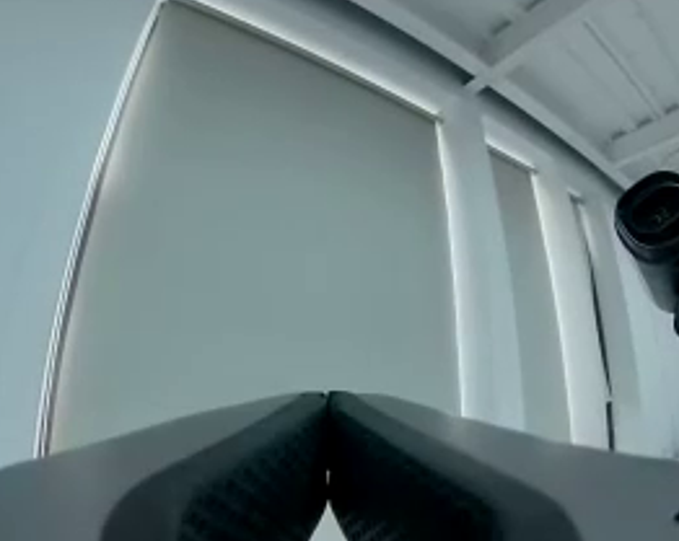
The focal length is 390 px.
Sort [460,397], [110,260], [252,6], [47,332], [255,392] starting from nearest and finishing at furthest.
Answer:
[47,332] < [110,260] < [255,392] < [252,6] < [460,397]

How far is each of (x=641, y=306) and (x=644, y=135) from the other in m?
1.706

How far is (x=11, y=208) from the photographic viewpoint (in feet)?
2.765

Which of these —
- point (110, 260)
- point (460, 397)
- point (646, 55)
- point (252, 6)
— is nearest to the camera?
point (110, 260)

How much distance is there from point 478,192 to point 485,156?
298 mm

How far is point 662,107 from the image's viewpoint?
2.737 m

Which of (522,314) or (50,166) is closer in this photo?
(50,166)

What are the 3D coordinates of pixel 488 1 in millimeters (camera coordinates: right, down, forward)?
(868, -1506, 1821)

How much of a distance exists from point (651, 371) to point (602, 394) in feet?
4.750

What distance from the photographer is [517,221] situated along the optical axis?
2638 mm

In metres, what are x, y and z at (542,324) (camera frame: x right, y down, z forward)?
(1.398, 0.403, 2.561)

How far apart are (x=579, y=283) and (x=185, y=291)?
2.730 m

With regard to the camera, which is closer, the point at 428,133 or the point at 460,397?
the point at 460,397

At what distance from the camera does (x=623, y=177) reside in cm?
353.1

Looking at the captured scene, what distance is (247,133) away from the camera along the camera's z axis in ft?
4.741

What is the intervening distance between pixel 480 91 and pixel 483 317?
152.2 centimetres

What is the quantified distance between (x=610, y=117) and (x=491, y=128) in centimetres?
153.1

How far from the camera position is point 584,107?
2776 mm

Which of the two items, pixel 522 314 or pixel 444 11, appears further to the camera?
pixel 522 314

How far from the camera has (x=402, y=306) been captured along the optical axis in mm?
1749

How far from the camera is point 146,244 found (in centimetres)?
114.0

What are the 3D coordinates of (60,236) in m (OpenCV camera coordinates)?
(-0.756, -0.071, 0.926)

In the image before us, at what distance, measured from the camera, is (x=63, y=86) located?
3.101ft
